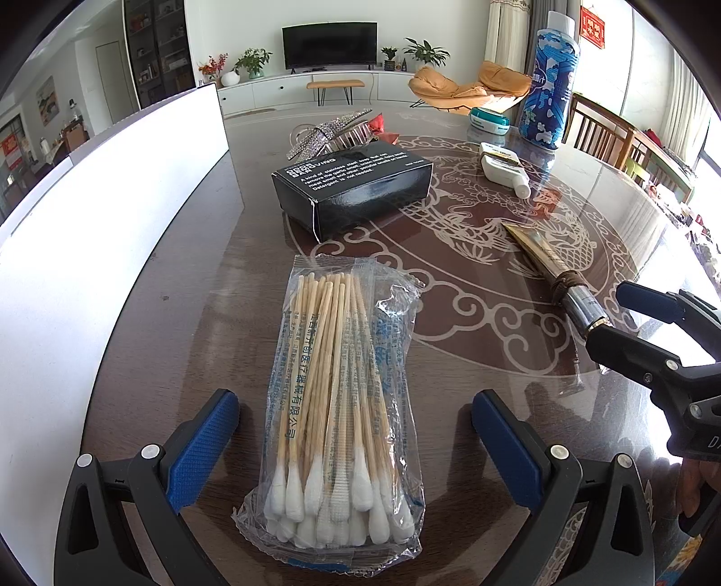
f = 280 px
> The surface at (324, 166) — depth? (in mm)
Maybe 172 mm.
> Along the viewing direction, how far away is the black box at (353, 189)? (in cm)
Around 15.6 cm.
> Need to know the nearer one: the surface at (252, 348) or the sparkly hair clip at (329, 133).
The closer one is the surface at (252, 348).
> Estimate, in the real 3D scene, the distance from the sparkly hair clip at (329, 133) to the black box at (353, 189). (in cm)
I'd say 7.8 cm.
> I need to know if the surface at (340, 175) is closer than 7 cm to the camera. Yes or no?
No
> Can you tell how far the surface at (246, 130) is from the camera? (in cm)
The surface at (246, 130) sits about 35.1 cm away.
